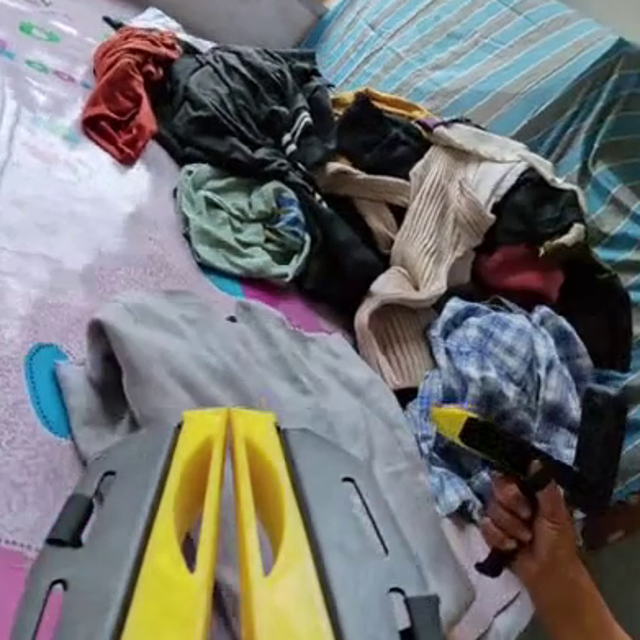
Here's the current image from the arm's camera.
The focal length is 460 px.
I'm trying to tell which is farther from the camera, the spot at pixel (x=174, y=164) or the spot at pixel (x=94, y=272).
Between the spot at pixel (x=174, y=164) and the spot at pixel (x=94, y=272), the more distant from the lens is the spot at pixel (x=174, y=164).
Not the pixel distance, the real one: how far is the spot at pixel (x=477, y=226) from the spot at pixel (x=207, y=252)?
The spot at pixel (x=207, y=252) lies at a distance from the spot at pixel (x=477, y=226) of about 0.497 m.
Any idea how far the spot at pixel (x=449, y=110) is from the spot at pixel (x=320, y=85)?
distance from the spot at pixel (x=449, y=110) to the spot at pixel (x=320, y=85) is roughly 0.482 m
I need to know which is nearer the camera, the spot at pixel (x=207, y=252) or the spot at pixel (x=477, y=226).
In this photo, of the spot at pixel (x=207, y=252) and the spot at pixel (x=477, y=226), the one closer to the camera is the spot at pixel (x=207, y=252).
